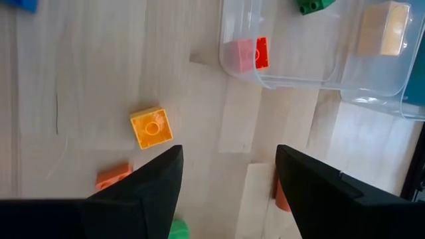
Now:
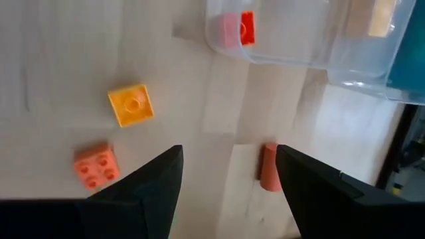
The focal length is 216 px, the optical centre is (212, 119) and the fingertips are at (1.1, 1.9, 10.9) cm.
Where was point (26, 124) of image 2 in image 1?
[56, 146]
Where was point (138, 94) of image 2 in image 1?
[158, 117]
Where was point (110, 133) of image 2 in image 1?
[131, 154]
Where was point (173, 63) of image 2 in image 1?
[190, 87]
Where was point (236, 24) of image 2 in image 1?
[250, 50]
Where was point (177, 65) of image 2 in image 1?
[194, 89]
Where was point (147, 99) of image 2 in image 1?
[166, 122]
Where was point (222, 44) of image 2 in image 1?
[237, 69]
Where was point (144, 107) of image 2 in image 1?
[163, 129]
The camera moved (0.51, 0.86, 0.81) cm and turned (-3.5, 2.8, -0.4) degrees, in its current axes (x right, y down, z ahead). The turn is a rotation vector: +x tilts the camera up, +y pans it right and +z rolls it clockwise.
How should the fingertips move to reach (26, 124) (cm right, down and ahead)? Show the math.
Same point in image 1: (56, 146)
Lens distortion: small
Without the rotation = (56, 146) rotated by (3.5, -2.8, 0.4) degrees = (40, 132)
Shift in x = 40 - 26 = 14 px
Pixels from centre = 40 - 212 = -172 px
Depth = (focal length · move right - pixels from centre · move ahead) / shift = (216 · 0.51 - (-172) · 0.81) / 14 = (110.16 - (-139.32)) / 14 = 249.48 / 14 = 17.8 cm
Right of the camera ≈ -15.6 cm
Down from the camera ≈ 0.4 cm
Offset = (right, down, depth) - fingertips = (-15.6, 0.4, 17.8) - (1.1, 1.9, 10.9) = (-16.7, -1.5, 6.9) cm
Would closing now pinch that exact spot? no
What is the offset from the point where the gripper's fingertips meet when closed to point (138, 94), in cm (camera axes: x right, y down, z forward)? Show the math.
Same point in image 1: (158, 117)
Lens distortion: small
Without the rotation = (158, 117) rotated by (3.5, -2.8, 0.4) degrees = (147, 103)
Shift in x = 147 - 138 = 9 px, too small to triangulate
Depth ≈ 19.4 cm
Right of the camera = (x - centre x) · depth / focal length = (138 - 212) · 19.4 / 216 = -6.6 cm
Down from the camera = (y - centre y) · depth / focal length = (94 - 119) · 19.4 / 216 = -2.2 cm
Offset = (right, down, depth) - fingertips = (-6.6, -2.2, 19.4) - (1.1, 1.9, 10.9) = (-7.7, -4.1, 8.5) cm
Would closing now pinch that exact spot? no
